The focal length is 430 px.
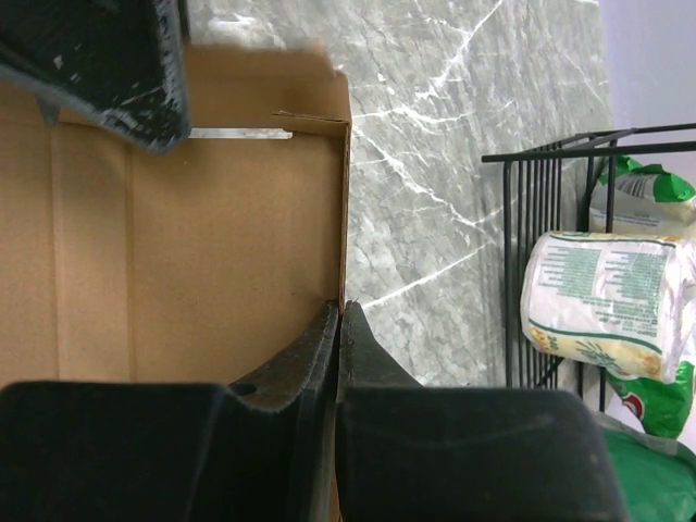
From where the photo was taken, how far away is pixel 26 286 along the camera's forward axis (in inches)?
5.38

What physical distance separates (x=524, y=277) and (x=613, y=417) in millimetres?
206

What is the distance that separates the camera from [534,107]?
0.361m

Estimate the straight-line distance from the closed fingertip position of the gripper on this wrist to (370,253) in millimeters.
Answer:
99

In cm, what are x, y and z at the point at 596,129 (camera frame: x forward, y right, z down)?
(46.0, 26.1, -13.9)

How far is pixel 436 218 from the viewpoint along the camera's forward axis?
283 mm

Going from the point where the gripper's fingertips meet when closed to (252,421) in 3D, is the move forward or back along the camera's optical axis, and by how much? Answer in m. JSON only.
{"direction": "back", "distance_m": 0.106}

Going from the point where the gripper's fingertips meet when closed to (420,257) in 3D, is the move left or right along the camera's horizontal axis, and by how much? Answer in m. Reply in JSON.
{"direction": "right", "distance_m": 0.047}

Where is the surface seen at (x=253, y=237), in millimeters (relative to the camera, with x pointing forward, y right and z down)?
(155, -37, -8)

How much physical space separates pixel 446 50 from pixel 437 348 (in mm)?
198

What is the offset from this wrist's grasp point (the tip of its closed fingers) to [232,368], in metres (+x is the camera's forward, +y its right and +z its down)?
(0.010, -0.041, 0.022)

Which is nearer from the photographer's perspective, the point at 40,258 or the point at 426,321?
the point at 40,258

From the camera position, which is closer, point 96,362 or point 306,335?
point 306,335

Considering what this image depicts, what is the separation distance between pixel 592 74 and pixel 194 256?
0.458 metres

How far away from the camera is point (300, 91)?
0.153 metres

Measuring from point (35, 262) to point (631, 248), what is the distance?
329 millimetres

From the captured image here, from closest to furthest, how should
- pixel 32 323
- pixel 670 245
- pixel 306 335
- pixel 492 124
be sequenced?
pixel 306 335 → pixel 32 323 → pixel 670 245 → pixel 492 124

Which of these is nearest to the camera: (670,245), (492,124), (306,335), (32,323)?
(306,335)

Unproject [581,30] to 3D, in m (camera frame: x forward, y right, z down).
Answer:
(0.411, 0.219, -0.221)

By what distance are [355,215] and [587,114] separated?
0.341 m

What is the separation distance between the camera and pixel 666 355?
26.8cm

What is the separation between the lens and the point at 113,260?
5.96 inches

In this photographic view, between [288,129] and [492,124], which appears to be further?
[492,124]

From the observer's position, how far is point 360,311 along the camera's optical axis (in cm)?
13.6

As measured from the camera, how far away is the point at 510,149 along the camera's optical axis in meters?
0.341

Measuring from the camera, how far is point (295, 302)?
156mm

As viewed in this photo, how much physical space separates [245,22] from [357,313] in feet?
0.451
